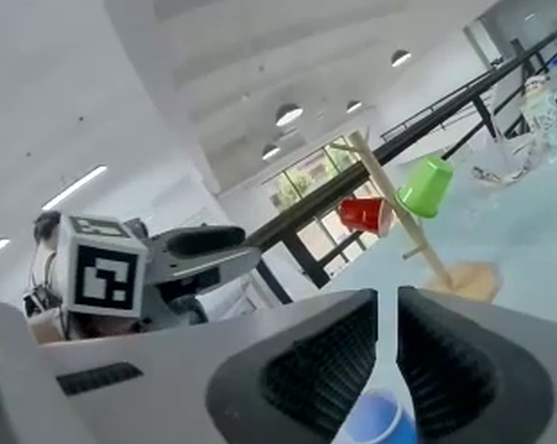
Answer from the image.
Which one's further back, the point at column 445, row 163 or the point at column 215, row 97? Tell me briefly.
Answer: the point at column 215, row 97
the point at column 246, row 251 further than 10 cm from cam
Answer: yes
Depth of the point at column 326, row 8 from the viewer, in centimetres? Tell me briefly.
Answer: Looks like 409.9 cm.
How far does the camera sit from the point at column 231, row 24, in centimetres? Tell me briefly.
Answer: Somewhere near 369.9 cm.
